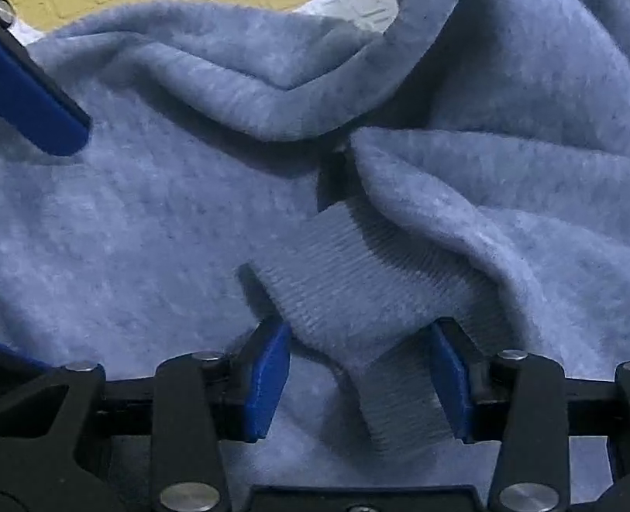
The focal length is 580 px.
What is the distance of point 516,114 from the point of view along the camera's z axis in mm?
179

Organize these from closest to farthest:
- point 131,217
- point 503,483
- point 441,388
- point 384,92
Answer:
point 503,483 < point 441,388 < point 384,92 < point 131,217

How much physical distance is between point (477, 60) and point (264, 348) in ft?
0.340

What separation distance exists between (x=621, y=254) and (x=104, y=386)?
0.151m

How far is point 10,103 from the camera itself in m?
0.137

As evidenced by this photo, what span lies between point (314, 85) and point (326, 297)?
62 mm

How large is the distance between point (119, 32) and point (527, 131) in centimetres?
14.7

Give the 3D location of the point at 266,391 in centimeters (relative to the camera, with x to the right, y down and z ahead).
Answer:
(-1.0, 2.7, 11.2)

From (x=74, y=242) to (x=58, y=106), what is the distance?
0.041 metres

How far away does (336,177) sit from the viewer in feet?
0.655

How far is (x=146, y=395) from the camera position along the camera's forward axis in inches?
3.71

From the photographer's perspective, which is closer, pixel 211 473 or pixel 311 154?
pixel 211 473

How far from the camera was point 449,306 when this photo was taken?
6.11 inches

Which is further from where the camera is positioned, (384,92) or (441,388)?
(384,92)

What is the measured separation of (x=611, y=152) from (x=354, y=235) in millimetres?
110

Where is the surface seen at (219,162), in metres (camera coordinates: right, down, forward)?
(-0.032, -0.031, 0.191)

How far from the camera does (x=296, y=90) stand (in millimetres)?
173

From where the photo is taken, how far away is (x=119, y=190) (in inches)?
6.95

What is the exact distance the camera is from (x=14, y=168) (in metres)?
0.167

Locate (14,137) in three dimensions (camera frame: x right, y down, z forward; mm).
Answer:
(-99, -36, 168)

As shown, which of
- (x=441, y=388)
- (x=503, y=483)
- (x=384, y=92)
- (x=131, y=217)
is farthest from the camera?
(x=131, y=217)

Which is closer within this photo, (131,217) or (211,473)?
(211,473)

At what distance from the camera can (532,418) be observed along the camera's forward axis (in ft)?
0.253
